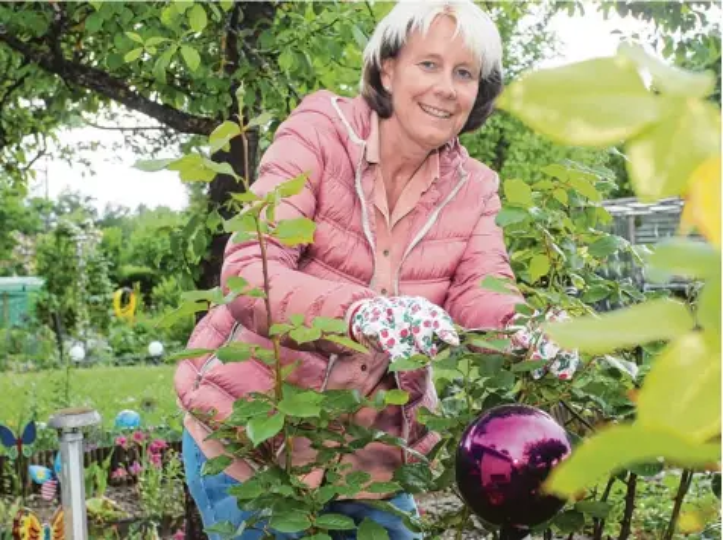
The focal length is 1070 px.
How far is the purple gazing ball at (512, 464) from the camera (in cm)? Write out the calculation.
Edge pixels: (512, 403), (512, 539)
Real span ≈ 13.0 cm
Span in the image = 539 - 403 = 136 px
Depth = focal length × real span / span in the image = 1070 × 13.0 / 136 = 102.3 cm
